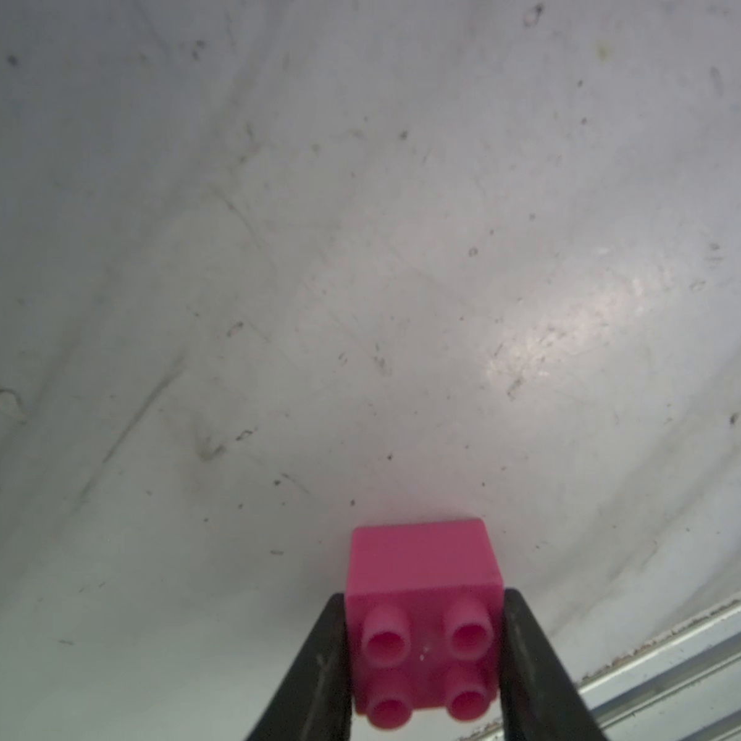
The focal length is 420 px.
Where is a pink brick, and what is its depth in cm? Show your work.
Position in the image: (424, 595)
Endpoints: (348, 629), (500, 618)
Size in pixels = √((500 − 348)² + (629 − 618)²) = 152 px
Actual size ≈ 3.0 cm
Distance = focal length × actual size ÷ size in pixels = 420 × 3.0 ÷ 152 = 8.3 cm
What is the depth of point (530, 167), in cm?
7.6
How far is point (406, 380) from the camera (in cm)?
8.6
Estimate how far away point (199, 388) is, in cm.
8.2
